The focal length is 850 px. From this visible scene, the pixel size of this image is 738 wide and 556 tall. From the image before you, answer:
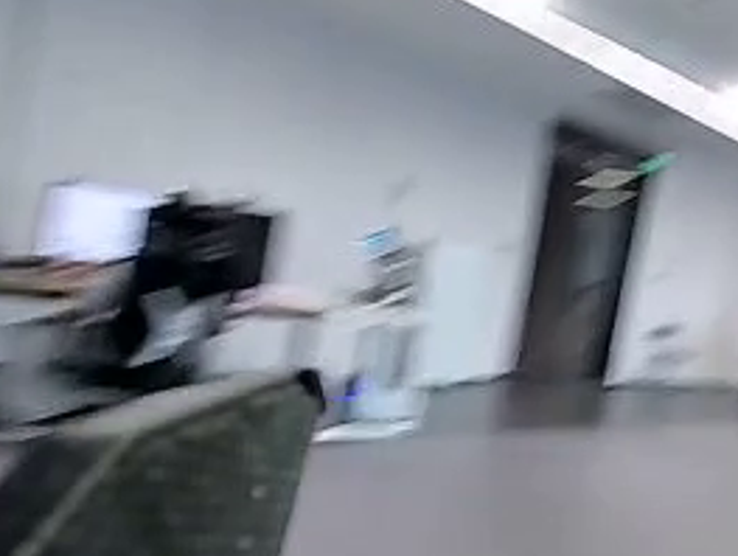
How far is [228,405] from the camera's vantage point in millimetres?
83

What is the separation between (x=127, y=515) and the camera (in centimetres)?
6.9

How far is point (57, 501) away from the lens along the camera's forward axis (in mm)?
65

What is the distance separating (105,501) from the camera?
67 millimetres

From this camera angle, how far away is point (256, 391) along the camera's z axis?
3.51 inches
